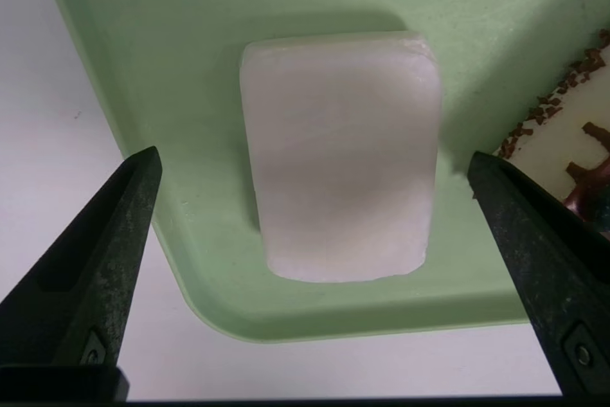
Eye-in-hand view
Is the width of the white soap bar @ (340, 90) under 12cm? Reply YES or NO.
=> YES
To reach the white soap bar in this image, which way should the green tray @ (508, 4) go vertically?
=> down
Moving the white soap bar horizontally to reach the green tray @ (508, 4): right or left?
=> right
